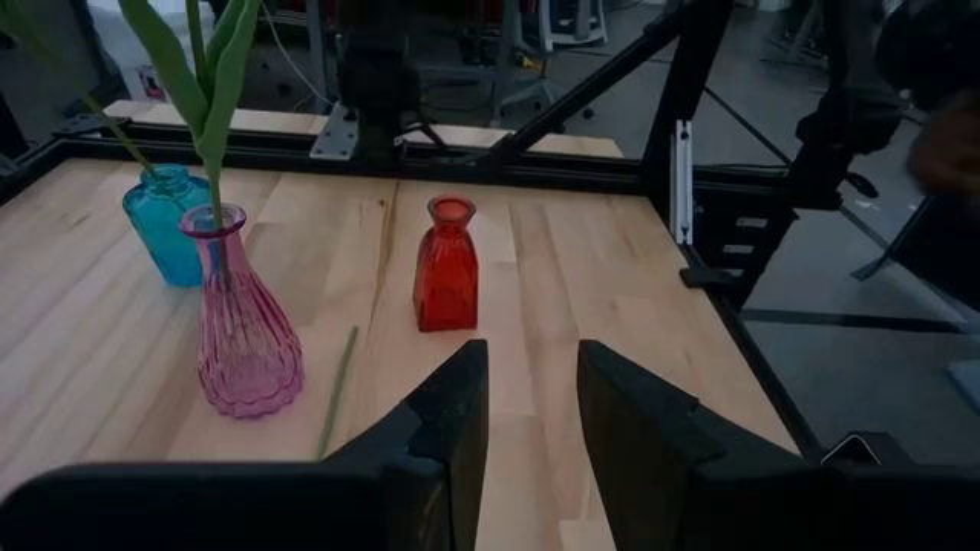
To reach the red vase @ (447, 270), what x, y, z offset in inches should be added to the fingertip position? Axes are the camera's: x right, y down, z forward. (-1.8, -1.1, 11.5)
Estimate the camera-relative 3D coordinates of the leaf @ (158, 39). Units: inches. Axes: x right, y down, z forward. (-4.9, -3.6, 7.3)
